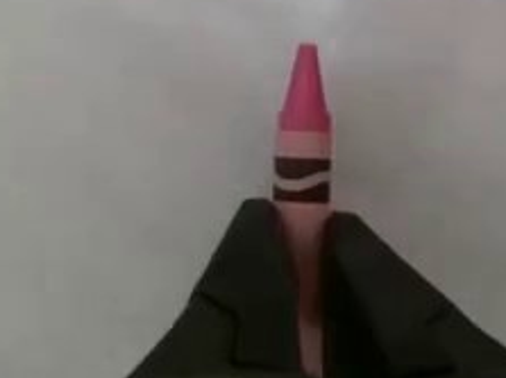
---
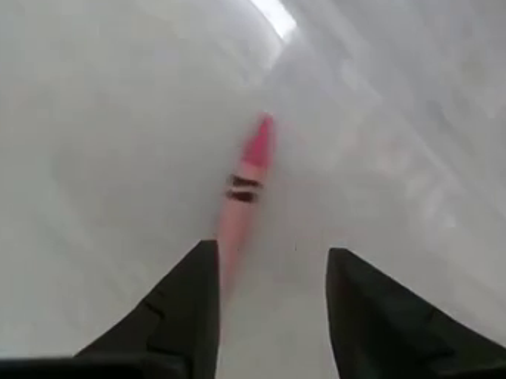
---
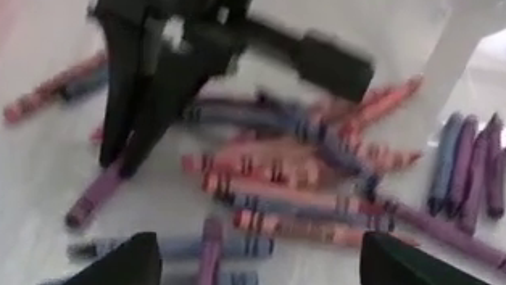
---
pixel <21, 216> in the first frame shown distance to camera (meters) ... 0.117
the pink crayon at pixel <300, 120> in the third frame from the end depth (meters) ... 0.099
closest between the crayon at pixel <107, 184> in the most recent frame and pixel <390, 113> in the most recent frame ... crayon at pixel <107, 184> in the most recent frame
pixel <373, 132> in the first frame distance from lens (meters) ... 0.109
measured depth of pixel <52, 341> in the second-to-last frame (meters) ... 0.136
